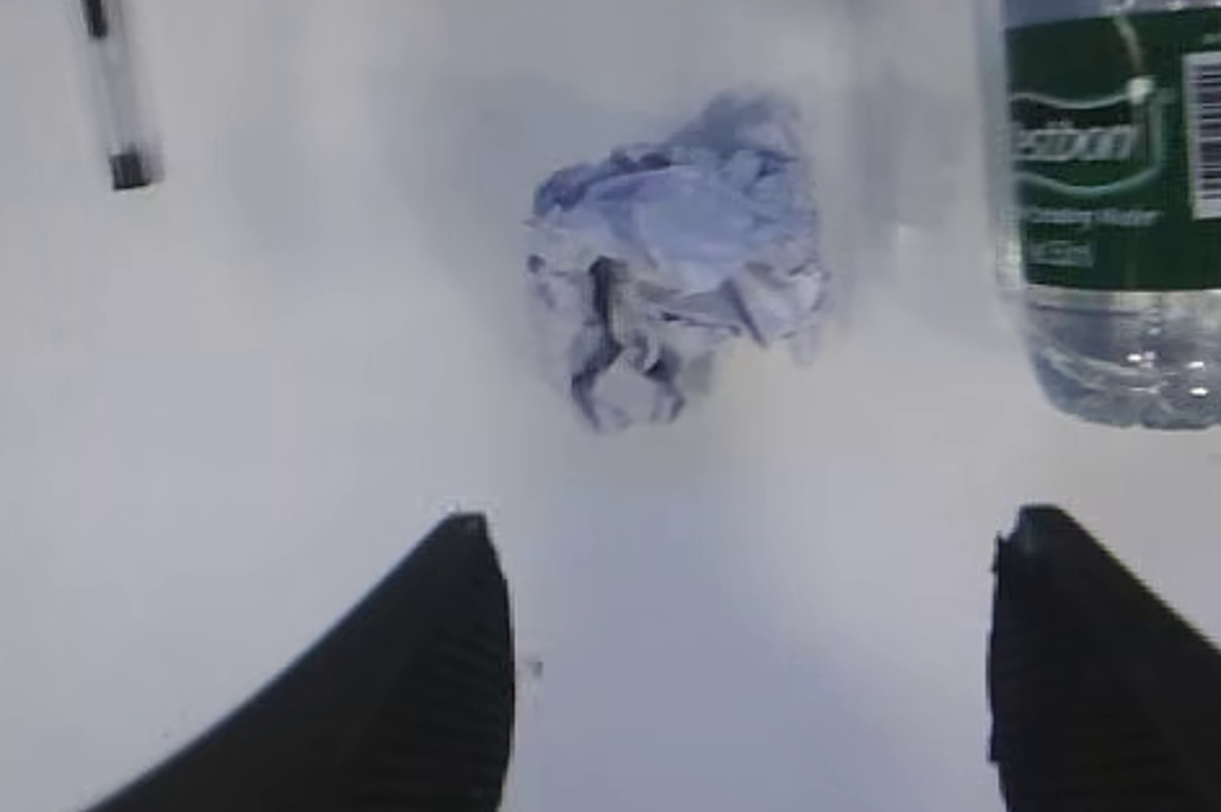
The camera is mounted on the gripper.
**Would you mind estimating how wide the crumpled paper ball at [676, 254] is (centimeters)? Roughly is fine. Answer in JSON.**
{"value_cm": 7}

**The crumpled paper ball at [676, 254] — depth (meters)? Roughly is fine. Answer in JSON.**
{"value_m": 0.24}

